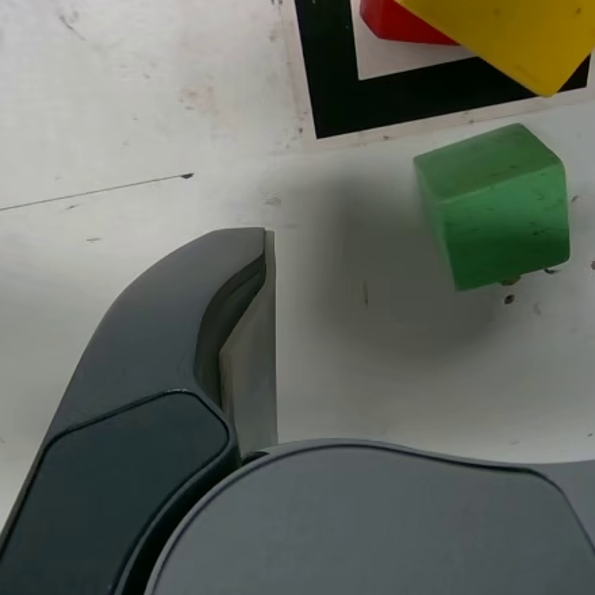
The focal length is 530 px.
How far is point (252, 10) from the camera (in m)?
0.17
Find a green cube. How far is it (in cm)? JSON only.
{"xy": [492, 206], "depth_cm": 17.3}
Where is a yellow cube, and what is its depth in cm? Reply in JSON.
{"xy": [517, 16], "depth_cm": 10.4}
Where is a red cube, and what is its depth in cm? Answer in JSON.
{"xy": [395, 16], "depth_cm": 14.6}
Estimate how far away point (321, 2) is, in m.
0.17
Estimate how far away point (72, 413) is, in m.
0.07
